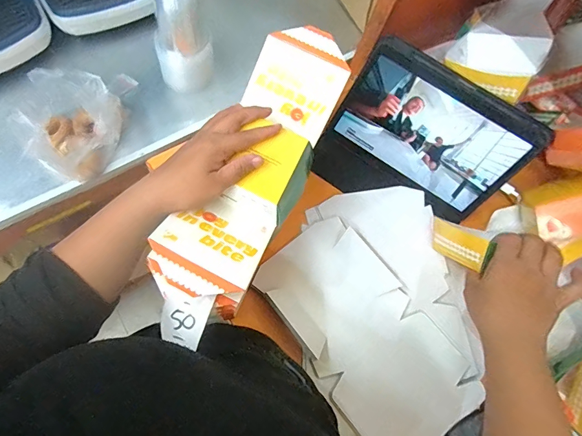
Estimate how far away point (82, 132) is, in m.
0.551
